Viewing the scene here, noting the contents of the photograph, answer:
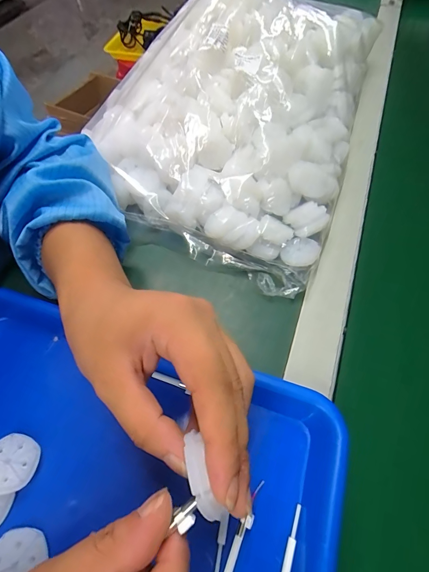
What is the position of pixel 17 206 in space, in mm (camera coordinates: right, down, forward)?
(-156, -63, 242)

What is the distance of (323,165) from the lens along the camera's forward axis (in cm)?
34.5

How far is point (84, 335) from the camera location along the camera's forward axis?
0.189 m

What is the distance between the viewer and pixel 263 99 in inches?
13.41

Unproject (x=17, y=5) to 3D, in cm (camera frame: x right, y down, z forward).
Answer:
(-123.6, -176.7, 189.3)

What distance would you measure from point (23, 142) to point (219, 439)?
0.930ft

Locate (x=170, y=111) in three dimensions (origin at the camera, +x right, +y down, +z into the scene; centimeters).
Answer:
(-5.0, -20.2, 35.6)

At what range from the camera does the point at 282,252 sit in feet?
1.048

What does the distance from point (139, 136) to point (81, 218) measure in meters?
0.146

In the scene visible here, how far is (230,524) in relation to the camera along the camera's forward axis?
0.210 m

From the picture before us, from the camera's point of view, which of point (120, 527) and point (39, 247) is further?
point (39, 247)

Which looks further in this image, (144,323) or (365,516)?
(365,516)

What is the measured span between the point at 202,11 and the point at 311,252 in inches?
13.48

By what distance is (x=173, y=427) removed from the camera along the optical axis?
0.524 ft

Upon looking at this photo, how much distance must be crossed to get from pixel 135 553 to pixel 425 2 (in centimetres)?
101.0

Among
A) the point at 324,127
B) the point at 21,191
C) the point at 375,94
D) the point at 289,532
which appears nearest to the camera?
the point at 289,532

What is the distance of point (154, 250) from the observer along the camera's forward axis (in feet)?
1.118

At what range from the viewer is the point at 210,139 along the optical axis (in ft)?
1.117

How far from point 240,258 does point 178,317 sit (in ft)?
0.545

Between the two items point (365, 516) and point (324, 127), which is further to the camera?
point (365, 516)

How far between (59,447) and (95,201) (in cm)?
20.2

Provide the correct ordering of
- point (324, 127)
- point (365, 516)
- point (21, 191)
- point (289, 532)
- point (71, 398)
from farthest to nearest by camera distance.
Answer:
point (365, 516)
point (324, 127)
point (71, 398)
point (21, 191)
point (289, 532)

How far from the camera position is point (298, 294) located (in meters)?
0.301
